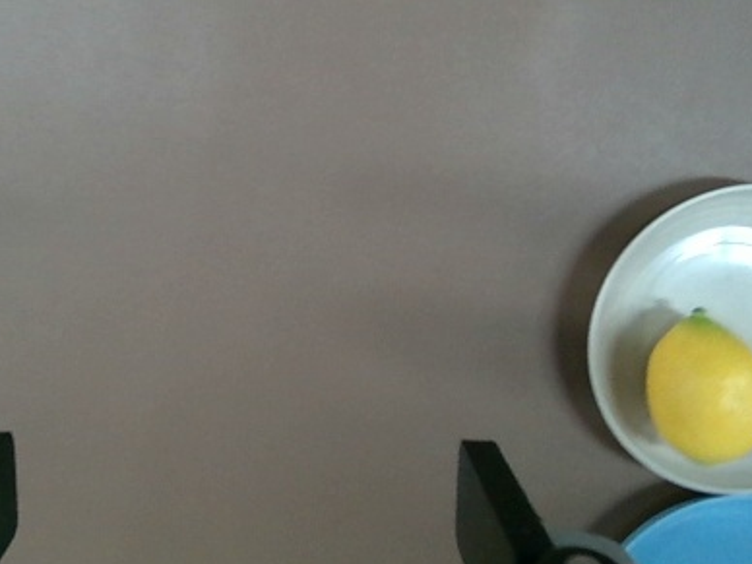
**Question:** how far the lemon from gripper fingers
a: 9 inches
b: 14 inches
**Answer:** b

